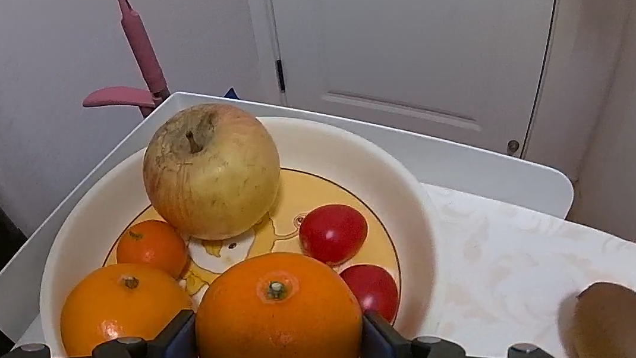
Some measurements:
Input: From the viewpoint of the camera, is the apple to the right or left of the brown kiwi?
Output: left
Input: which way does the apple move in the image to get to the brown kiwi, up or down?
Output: down
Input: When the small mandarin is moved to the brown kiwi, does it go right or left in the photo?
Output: right
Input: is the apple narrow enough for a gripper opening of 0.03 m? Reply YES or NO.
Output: NO
